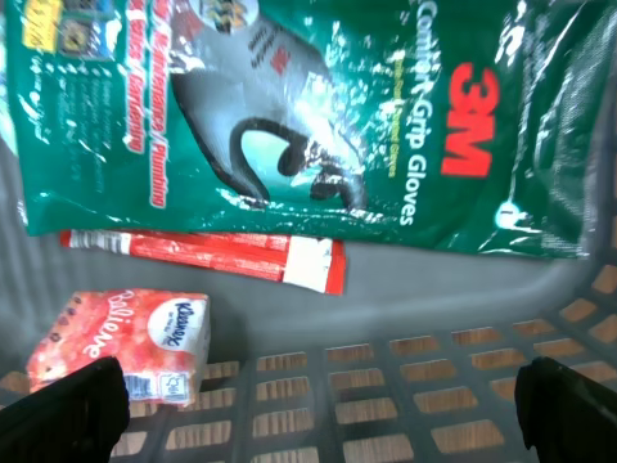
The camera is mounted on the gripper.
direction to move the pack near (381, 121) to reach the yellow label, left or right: left
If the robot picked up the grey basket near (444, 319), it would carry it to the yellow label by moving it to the left in the frame.
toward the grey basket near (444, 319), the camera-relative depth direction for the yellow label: farther
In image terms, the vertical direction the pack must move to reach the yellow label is up.
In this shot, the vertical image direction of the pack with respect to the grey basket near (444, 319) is up.
